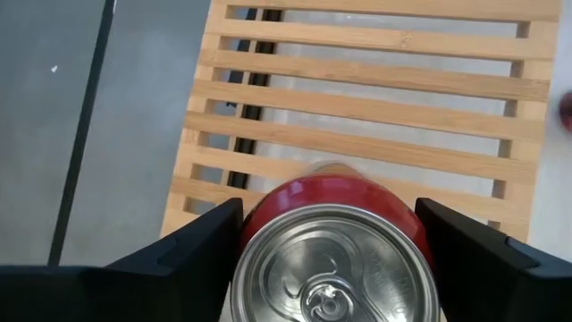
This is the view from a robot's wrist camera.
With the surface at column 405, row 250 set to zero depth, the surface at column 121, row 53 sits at 4 feet.
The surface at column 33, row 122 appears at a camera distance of 4 feet.
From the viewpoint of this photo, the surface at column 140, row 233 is 4 feet away.
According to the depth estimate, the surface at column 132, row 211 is 4 feet from the camera.
